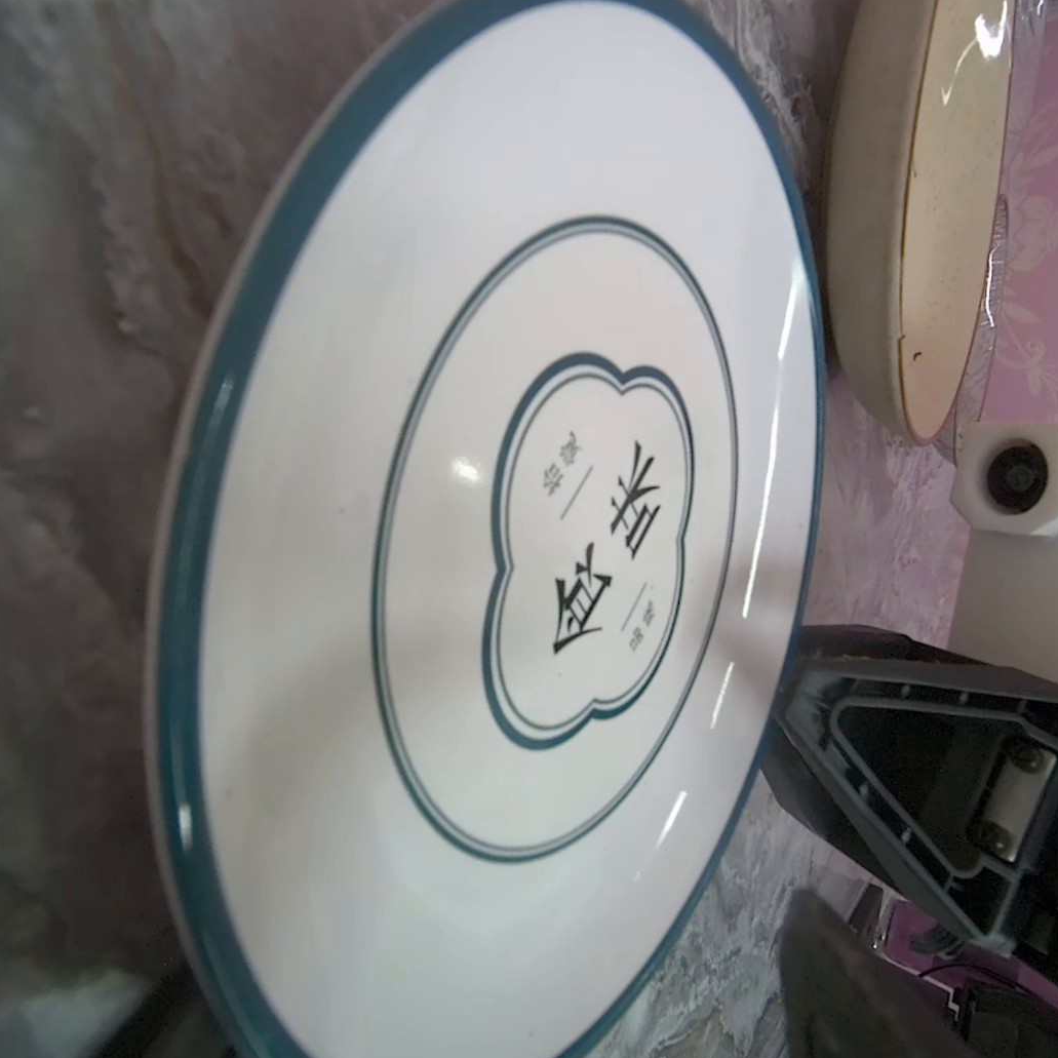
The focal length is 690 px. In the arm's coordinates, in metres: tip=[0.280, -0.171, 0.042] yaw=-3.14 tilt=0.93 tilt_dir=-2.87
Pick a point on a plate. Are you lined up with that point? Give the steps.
Plate: pixel (486, 561)
Where the gripper would land if lowered straight down: (453, 878)
Gap right in the picture ≈ 0.013 m
Gap up in the picture ≈ 0.043 m
Picture right, in the arm's axes = (cos(yaw), sin(yaw)) = (cos(-3.14), sin(-3.14)) = (-1.000, -0.002)
Picture up, in the arm's axes = (-sin(yaw), cos(yaw)) = (0.002, -1.000)
Move = gap right × picture right + gap up × picture up = 0.013 × (-1.000, -0.002) + 0.043 × (0.002, -1.000) = (-0.013, -0.043) m
Target = tip + move = (0.280, -0.171) + (-0.013, -0.043) = (0.267, -0.214) m
Length of the move = √((-0.013)² + (-0.043)²) = 0.045 m
Lined up (within 0.02 m)? 0.045 ≥ 0.02, so no
